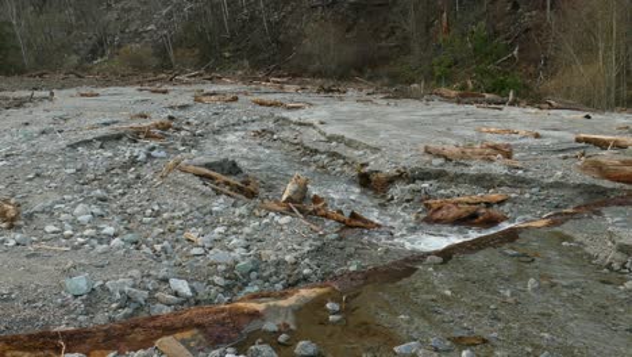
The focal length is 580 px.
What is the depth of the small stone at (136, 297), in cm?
313.1
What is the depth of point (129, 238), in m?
3.881
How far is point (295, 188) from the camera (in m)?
4.879
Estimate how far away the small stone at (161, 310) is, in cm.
308.7
